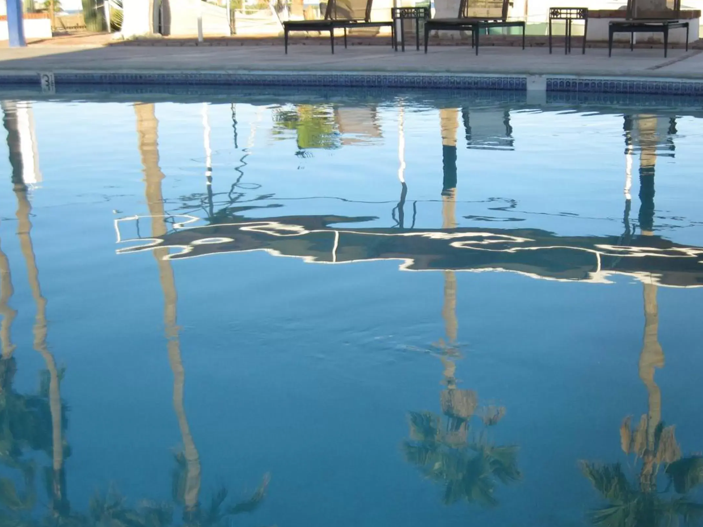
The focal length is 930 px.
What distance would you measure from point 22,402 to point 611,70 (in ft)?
21.0

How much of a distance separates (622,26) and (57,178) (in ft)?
20.5

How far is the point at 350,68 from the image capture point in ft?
26.9

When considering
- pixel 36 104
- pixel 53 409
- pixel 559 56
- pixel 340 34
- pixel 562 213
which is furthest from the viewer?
pixel 340 34

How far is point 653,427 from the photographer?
191 cm

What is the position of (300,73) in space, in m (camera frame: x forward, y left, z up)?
(8.43, 0.46, 1.71)

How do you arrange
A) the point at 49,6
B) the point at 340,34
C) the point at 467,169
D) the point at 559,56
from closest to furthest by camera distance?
the point at 467,169
the point at 559,56
the point at 340,34
the point at 49,6

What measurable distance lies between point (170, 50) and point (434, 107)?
5.83 metres

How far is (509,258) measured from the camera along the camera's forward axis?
3.14 m

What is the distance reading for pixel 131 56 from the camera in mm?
11029

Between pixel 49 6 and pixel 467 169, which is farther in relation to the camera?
pixel 49 6

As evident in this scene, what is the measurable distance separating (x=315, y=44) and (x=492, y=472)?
11803 mm

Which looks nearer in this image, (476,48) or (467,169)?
(467,169)

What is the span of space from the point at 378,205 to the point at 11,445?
7.34 feet

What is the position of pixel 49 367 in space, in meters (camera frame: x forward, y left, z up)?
(2.35, 0.74, -0.26)

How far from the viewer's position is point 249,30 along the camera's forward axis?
61.6 feet

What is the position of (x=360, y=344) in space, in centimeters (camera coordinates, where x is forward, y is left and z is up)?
(244, -2, -21)

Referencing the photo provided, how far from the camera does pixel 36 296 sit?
292cm

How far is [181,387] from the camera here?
221cm

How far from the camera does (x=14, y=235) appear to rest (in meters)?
3.66

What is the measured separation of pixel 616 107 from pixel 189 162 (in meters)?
3.58

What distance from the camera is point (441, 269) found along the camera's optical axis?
3056 millimetres

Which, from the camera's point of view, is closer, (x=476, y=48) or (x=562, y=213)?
(x=562, y=213)
